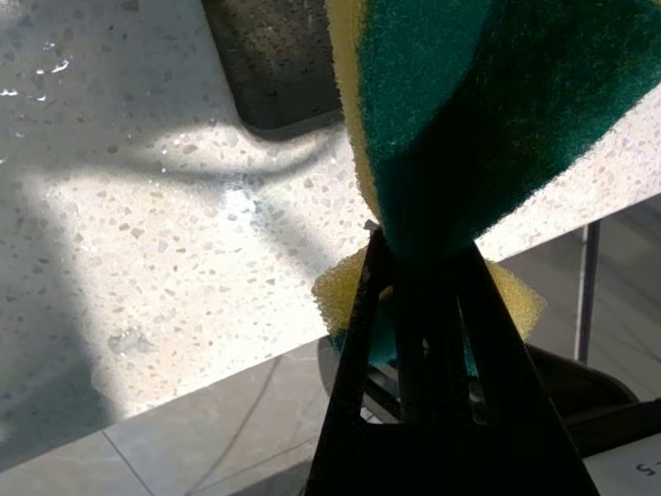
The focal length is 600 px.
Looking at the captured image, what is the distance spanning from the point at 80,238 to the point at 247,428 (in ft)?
4.379

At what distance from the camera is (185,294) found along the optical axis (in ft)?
0.785

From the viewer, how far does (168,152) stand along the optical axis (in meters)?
0.209

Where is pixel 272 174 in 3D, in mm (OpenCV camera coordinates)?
(-21, -27, 226)

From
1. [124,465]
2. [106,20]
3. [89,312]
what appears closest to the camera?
[106,20]

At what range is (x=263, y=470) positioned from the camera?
1.526 metres

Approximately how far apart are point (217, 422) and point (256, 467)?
0.185 metres

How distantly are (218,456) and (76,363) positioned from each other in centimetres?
131.9

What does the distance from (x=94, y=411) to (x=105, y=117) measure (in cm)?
12.7

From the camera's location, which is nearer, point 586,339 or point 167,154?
point 167,154

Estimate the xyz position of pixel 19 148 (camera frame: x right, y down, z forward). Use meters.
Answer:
(-0.097, -0.031, 0.193)

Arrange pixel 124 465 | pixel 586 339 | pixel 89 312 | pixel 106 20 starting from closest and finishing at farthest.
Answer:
pixel 106 20 < pixel 89 312 < pixel 586 339 < pixel 124 465

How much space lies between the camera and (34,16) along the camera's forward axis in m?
0.177

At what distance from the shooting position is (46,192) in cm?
20.2

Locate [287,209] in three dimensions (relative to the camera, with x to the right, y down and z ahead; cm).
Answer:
(-1.6, -1.5, 23.6)

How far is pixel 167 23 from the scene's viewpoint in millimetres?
189

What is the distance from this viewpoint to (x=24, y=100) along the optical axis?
186mm

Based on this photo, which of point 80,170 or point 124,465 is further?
point 124,465

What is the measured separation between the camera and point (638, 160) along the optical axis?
0.971 feet

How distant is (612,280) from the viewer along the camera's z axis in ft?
2.866

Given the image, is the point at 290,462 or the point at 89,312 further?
the point at 290,462

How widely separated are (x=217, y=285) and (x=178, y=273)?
17 millimetres

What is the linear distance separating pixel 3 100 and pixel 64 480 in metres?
1.373
